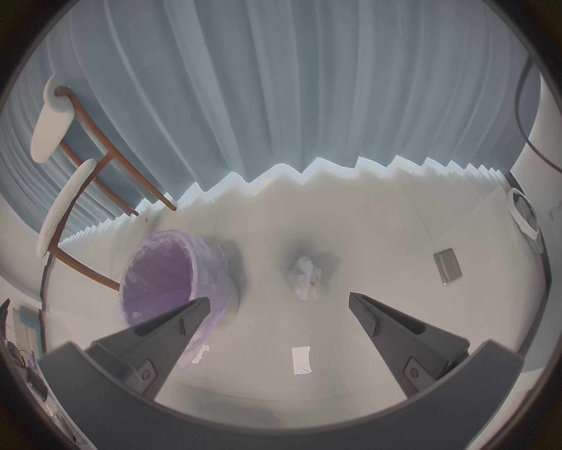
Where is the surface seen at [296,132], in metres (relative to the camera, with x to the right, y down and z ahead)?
(0.056, -0.315, 0.467)

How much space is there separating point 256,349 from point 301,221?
41.8cm

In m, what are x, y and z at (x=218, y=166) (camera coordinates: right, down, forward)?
(-0.267, -0.251, 0.598)

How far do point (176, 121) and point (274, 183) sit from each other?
440 mm

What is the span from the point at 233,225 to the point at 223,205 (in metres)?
0.124

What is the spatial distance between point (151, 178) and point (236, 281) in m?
0.573

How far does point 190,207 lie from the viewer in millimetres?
649

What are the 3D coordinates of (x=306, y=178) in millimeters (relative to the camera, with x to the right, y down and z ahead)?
(114, -200, 631)

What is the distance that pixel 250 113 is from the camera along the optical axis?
1.371 ft

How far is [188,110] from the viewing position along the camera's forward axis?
1.232 feet

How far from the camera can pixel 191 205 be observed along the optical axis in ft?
2.163

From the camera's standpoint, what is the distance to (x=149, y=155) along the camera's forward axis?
439 mm

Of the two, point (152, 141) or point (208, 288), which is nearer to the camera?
point (208, 288)

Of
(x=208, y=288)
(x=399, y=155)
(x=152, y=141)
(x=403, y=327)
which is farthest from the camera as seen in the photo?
(x=399, y=155)

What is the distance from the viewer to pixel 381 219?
1.580 feet

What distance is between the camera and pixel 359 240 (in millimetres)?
459

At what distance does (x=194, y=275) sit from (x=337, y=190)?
0.555 m

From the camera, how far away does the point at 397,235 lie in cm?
44.0

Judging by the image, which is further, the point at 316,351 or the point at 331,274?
the point at 331,274

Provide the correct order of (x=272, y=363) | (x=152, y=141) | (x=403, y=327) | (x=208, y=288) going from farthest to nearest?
1. (x=152, y=141)
2. (x=272, y=363)
3. (x=208, y=288)
4. (x=403, y=327)

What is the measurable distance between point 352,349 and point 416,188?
68.0 centimetres

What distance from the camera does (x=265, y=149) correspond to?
0.558 m
